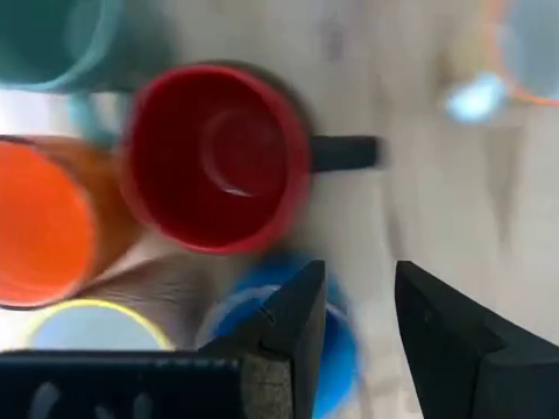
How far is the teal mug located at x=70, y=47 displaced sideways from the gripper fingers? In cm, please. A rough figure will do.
Left 19 cm.

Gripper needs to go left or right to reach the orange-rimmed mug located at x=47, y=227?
Left.

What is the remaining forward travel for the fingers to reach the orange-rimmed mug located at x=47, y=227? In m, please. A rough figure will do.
0.08 m.

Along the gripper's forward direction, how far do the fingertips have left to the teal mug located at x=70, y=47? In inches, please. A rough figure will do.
7 in.

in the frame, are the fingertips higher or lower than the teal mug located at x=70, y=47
Lower.

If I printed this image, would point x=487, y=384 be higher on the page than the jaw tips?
No.

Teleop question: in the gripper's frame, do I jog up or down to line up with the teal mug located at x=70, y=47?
Up.

